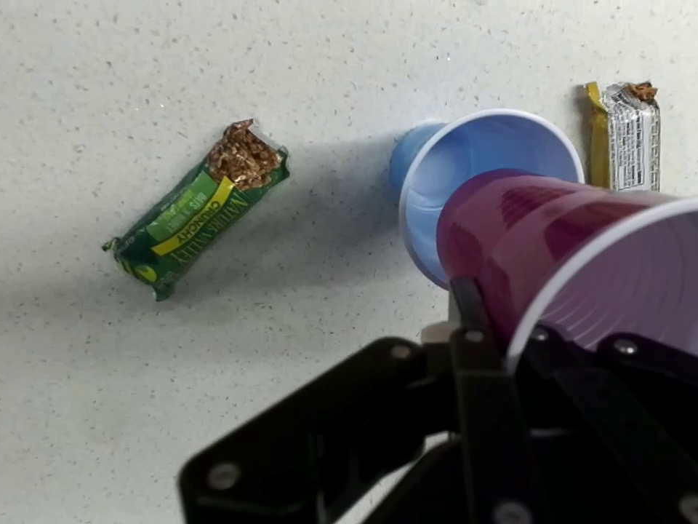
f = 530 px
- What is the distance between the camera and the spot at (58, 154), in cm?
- Approx. 33.5 centimetres
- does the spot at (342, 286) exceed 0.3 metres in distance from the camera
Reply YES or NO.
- YES
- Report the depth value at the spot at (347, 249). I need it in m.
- Approx. 0.374 metres
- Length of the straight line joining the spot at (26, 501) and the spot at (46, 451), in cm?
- Approx. 4.9 centimetres
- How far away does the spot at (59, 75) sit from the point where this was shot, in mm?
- Approx. 321 millimetres
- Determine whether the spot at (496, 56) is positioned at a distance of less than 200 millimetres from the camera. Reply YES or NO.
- NO
